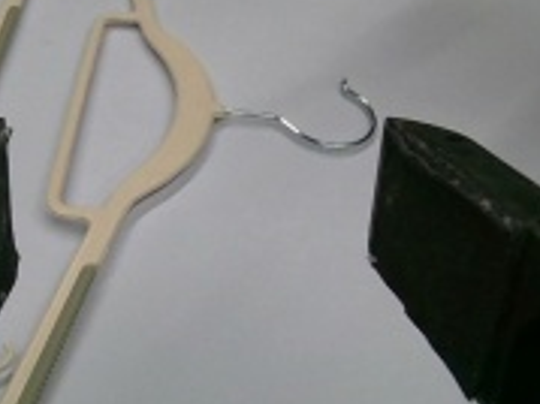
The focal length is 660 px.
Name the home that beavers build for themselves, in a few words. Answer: a lodge
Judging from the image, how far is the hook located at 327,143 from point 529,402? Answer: approx 24.7 cm
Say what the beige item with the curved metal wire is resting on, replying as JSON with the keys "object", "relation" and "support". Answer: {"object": "beige clothes hanger", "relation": "on", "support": "pale, plain surface"}
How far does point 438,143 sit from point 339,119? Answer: Best guess: 24.7 cm.
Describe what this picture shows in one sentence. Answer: A beige clothes hanger with a silver metal hook lies on a pale surface, with dark gripper jaws at the left and right edges.
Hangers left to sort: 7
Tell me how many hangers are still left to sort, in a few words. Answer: 7 hangers
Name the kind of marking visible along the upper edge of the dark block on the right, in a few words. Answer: pale scuff marks
